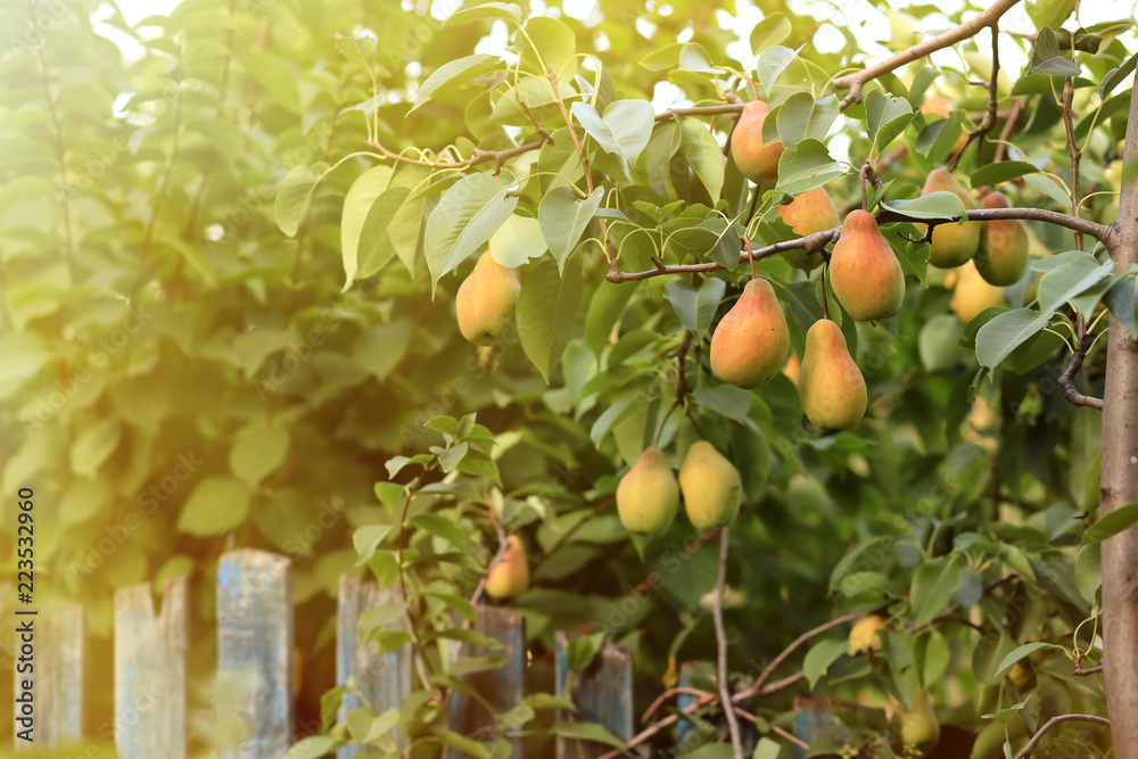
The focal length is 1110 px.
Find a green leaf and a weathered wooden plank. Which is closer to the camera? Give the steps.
Green leaf: at (549, 312), depth ≈ 95.1 cm
Weathered wooden plank: at (51, 679), depth ≈ 153.5 cm
Depths: 95.1 < 153.5
Answer: green leaf
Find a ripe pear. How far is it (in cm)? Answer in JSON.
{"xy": [866, 270], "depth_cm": 86.0}
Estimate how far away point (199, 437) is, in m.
1.693
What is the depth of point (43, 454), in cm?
156.9
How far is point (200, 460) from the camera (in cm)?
169.3
